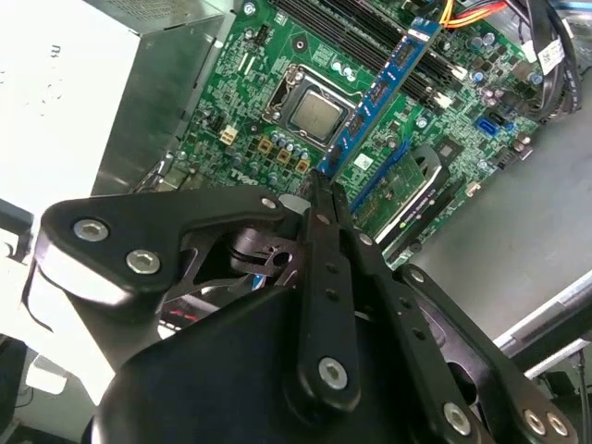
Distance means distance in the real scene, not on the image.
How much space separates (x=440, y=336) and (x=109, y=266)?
9.2cm

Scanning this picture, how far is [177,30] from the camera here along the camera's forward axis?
18.4 cm

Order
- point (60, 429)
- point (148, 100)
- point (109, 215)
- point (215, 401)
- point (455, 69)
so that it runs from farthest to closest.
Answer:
point (60, 429), point (455, 69), point (148, 100), point (109, 215), point (215, 401)

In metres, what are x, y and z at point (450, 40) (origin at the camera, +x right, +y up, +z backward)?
(0.112, 0.129, -0.261)

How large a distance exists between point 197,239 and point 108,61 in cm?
10.4

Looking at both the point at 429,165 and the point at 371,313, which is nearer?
the point at 371,313

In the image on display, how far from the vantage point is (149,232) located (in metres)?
0.08

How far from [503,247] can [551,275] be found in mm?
48

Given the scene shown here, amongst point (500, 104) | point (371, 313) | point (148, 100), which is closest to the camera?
point (371, 313)

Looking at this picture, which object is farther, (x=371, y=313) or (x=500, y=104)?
(x=500, y=104)

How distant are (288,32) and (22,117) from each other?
0.596ft

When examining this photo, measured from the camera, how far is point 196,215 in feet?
0.31

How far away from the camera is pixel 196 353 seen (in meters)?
0.07

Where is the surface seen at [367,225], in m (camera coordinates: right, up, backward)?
(0.058, -0.005, -0.290)

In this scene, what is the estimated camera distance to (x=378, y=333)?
92mm

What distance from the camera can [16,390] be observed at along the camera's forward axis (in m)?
1.92

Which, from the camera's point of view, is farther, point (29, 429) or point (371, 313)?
point (29, 429)

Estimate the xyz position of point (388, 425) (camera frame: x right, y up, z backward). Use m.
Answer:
(0.018, -0.039, -0.069)

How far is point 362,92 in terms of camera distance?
0.28 meters

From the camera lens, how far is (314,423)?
0.06 m

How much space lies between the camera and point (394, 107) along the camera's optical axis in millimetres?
291

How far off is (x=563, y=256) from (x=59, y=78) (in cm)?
28.8

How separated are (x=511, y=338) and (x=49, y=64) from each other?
0.27m
